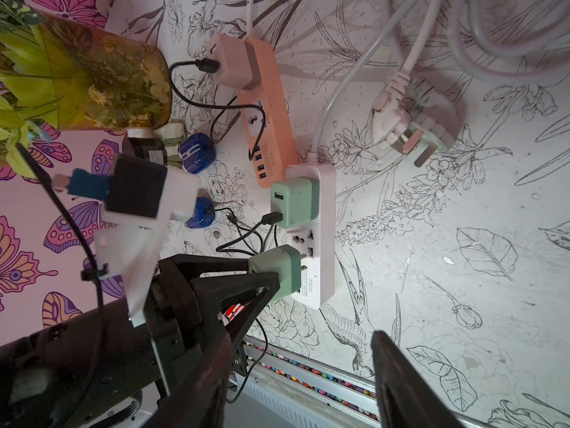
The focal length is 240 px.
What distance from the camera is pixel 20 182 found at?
0.598 meters

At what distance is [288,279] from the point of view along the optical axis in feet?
0.759

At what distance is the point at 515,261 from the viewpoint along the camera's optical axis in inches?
6.86

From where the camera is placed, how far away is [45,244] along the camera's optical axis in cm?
61.8

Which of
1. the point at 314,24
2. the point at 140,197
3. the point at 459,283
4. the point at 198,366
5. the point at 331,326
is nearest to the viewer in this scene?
the point at 198,366

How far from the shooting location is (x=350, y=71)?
218 mm

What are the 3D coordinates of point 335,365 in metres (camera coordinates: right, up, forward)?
(0.070, -0.192, 0.327)

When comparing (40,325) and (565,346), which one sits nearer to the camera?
(565,346)

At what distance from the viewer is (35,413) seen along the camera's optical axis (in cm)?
12.6

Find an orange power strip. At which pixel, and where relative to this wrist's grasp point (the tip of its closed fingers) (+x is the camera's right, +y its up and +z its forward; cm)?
(266,111), offset (-2.7, 15.9, 18.0)

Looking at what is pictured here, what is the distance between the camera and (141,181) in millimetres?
144

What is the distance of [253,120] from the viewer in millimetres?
300

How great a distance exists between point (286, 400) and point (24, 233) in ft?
2.221

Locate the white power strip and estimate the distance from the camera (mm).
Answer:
(325, 207), 258 mm

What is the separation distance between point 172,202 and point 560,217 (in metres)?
0.259

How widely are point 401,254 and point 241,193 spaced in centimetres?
25.3

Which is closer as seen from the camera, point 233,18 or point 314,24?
point 314,24

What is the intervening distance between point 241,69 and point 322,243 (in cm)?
19.1

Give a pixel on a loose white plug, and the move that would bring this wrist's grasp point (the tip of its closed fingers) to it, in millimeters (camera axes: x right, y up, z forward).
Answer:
[391, 116], offset (79, 122, 90)

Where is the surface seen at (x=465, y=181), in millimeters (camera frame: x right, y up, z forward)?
(147, 25, 185)

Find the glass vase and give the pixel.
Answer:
[112, 92]
